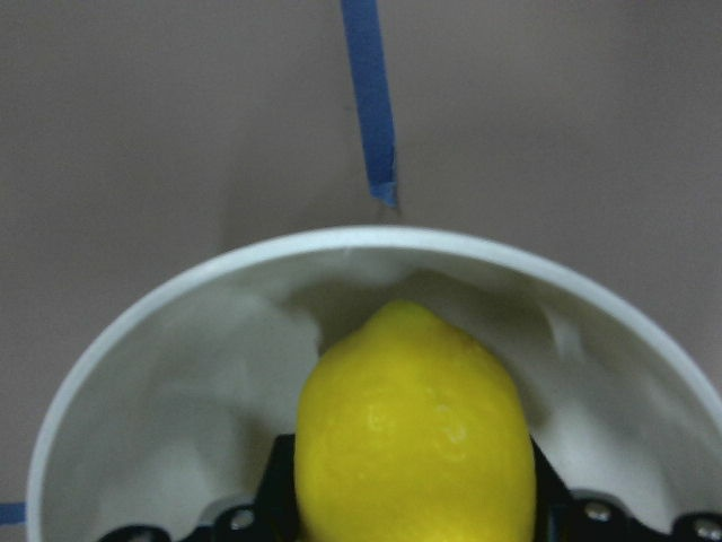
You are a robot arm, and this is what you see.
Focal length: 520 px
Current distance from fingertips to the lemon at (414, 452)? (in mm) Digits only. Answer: 52
